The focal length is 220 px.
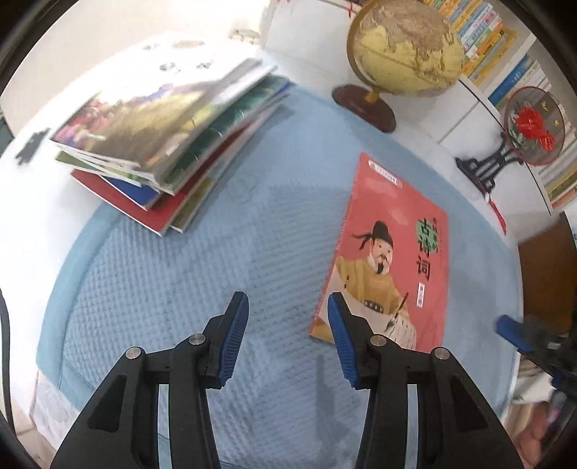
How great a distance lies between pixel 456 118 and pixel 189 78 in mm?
497

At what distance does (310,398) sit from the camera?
12.9cm

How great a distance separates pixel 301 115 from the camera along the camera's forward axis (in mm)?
247

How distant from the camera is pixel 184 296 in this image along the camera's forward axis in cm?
13.4

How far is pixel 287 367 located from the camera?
0.134 m

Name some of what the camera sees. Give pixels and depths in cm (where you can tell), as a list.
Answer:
- black stand (485, 168)
- thin salmon-red paperback book (391, 260): 19.3 cm
- pale blue quilted mat (216, 281): 14.5 cm

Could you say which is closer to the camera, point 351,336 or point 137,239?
point 351,336

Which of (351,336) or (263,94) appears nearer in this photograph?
(351,336)

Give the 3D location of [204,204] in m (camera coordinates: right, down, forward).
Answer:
(-0.064, -0.029, 0.164)

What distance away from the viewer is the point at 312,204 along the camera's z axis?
0.193m

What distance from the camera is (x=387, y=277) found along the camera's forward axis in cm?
18.5

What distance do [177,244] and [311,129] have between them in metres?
0.196

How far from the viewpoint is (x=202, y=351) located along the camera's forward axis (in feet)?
0.218

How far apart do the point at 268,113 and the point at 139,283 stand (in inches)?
8.50

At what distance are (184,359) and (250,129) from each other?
0.211 m

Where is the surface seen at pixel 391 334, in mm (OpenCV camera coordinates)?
(91, 81, 164)

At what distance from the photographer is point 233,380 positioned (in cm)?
12.1

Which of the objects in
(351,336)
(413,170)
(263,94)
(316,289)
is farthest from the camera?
(413,170)
